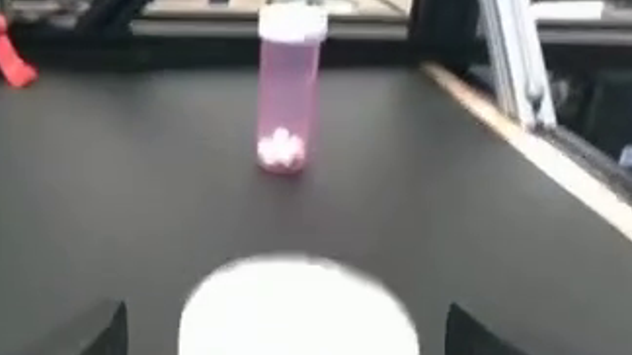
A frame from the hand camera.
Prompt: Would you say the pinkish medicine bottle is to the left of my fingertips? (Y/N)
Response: N

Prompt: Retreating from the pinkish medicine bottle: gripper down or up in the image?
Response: down

